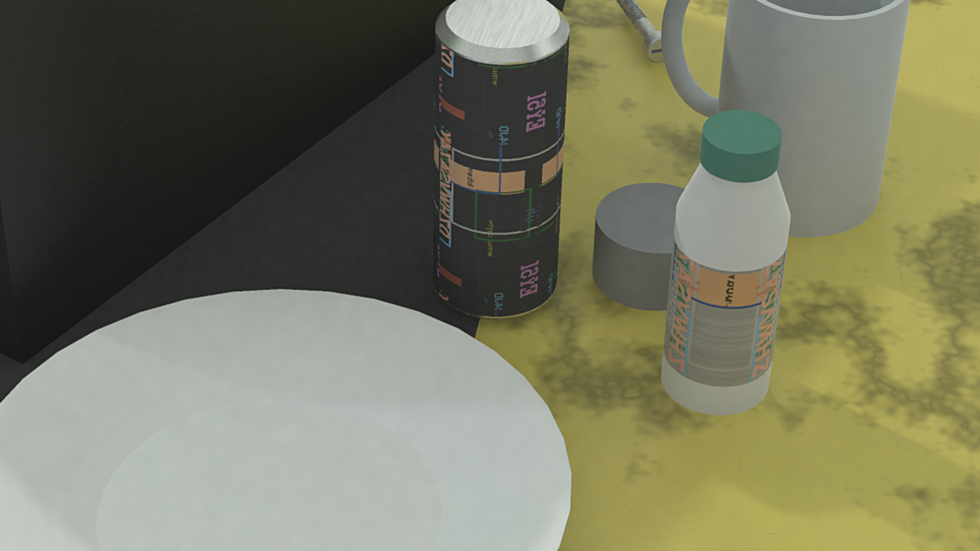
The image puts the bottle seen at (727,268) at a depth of 0.840 meters.
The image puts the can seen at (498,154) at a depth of 0.871 meters.
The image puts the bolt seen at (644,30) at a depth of 1.101 meters.
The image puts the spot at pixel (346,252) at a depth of 0.963 meters.
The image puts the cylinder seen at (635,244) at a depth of 0.923 meters.
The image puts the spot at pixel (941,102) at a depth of 1.073 meters.
